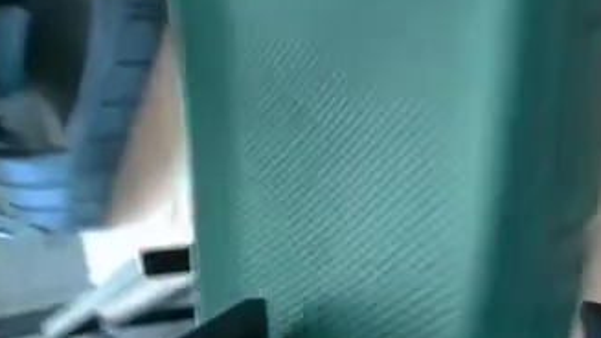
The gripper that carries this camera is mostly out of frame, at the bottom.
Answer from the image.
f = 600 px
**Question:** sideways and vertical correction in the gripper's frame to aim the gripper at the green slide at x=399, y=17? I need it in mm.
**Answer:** It's 7 millimetres to the left and 54 millimetres up.

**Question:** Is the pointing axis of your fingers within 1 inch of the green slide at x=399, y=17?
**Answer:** no

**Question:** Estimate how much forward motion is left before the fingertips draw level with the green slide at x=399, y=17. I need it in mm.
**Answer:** The green slide at x=399, y=17 is 17 millimetres ahead.

